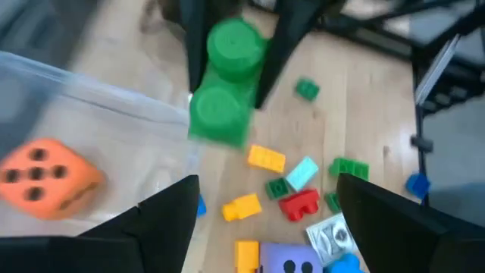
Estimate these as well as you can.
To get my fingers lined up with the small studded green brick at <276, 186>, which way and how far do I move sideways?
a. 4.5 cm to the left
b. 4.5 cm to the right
b
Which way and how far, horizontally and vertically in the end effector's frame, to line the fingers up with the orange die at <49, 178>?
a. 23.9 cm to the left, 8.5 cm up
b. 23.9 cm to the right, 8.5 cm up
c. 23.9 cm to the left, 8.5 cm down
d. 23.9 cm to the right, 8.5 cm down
c
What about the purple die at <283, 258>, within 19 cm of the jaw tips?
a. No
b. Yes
a
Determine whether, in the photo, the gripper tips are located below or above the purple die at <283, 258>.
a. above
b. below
a
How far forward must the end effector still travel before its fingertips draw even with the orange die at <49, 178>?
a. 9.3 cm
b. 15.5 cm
b
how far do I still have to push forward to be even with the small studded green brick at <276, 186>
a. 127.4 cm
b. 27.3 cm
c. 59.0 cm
b
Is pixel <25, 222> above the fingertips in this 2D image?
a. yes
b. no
b
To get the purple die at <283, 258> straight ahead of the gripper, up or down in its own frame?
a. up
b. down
b
